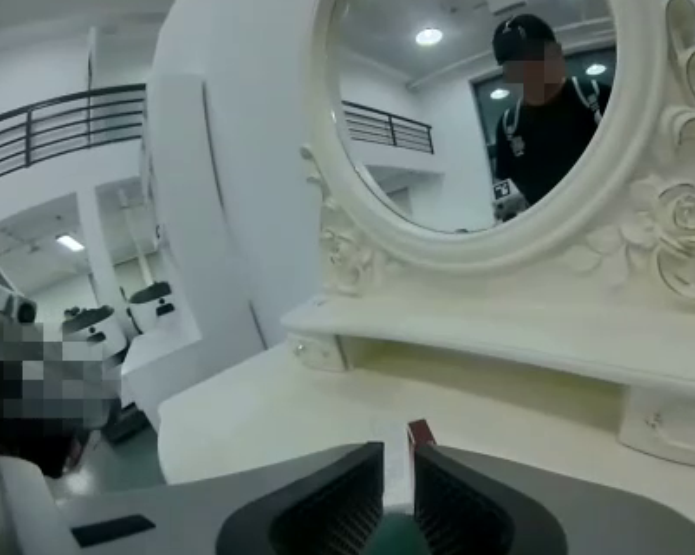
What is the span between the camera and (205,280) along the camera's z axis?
1045 millimetres

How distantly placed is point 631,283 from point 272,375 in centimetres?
57.5

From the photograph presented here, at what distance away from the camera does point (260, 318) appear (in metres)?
1.114

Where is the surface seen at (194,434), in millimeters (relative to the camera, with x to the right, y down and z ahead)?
(-249, 232, 351)

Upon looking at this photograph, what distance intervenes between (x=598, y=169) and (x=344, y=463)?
0.316 m

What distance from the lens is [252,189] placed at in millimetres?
861

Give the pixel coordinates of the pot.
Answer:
[392,554]

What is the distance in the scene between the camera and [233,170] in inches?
37.26

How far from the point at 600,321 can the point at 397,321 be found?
24.4cm

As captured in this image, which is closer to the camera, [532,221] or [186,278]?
[532,221]

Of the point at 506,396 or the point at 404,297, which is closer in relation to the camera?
the point at 506,396

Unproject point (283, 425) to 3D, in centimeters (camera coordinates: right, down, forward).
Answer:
(-9.3, 19.6, 32.3)

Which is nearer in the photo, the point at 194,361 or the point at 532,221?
the point at 532,221

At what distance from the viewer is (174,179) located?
38.54 inches

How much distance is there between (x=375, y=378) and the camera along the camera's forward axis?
0.380 metres

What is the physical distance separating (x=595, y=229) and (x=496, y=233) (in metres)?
0.112

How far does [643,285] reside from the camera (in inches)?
6.39

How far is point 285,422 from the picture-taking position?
0.331m
